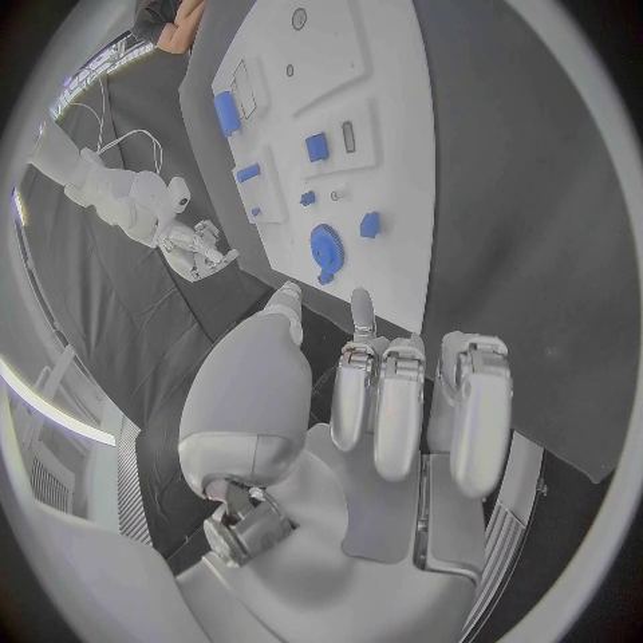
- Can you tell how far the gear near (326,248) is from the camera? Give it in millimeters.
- 240 millimeters.
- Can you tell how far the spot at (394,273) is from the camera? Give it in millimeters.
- 205 millimeters.
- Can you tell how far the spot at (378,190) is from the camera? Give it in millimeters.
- 161 millimeters.
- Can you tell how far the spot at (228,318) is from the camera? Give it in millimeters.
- 1362 millimeters.
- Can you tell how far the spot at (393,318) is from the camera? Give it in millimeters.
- 244 millimeters.
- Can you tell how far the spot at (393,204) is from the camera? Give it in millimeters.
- 158 millimeters.
